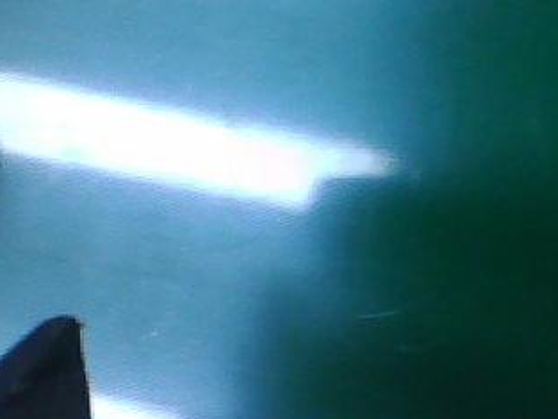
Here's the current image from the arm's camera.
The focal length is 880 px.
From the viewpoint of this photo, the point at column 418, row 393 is 225 millimeters away.
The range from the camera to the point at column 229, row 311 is 231 millimeters.
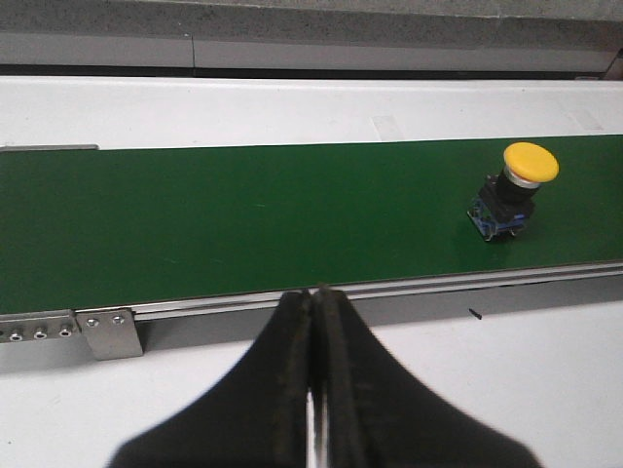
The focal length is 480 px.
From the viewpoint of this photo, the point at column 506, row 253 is 377 millimeters away.
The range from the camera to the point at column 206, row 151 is 414 millimeters.
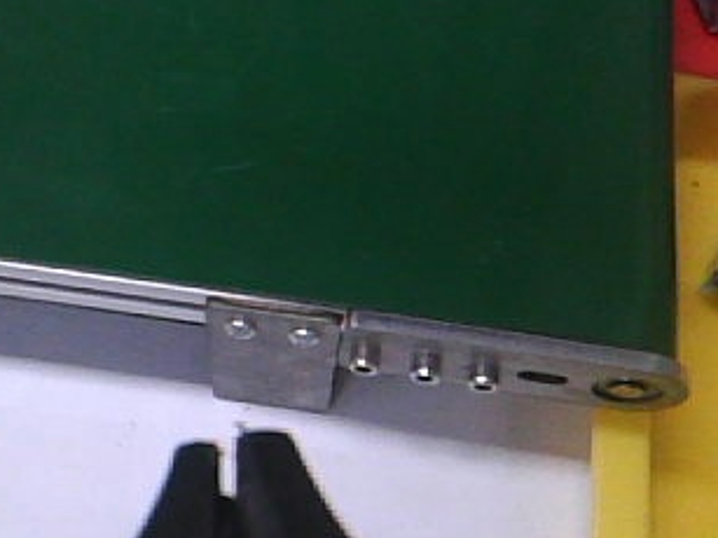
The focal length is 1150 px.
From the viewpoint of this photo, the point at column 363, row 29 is 307 millimeters away.
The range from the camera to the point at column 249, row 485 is 100 millimeters.
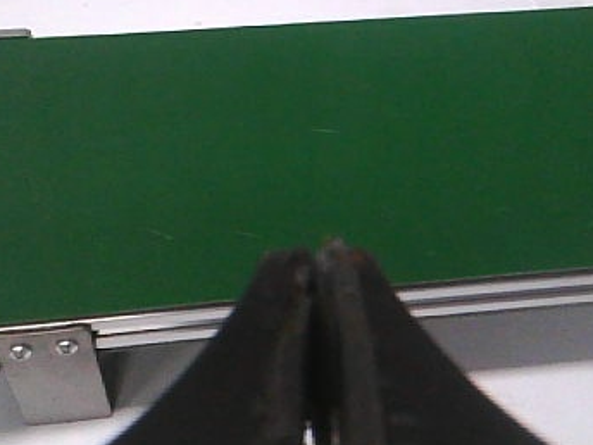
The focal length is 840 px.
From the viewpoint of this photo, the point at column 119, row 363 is 367 millimeters away.
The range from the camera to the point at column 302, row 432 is 89 millimeters.
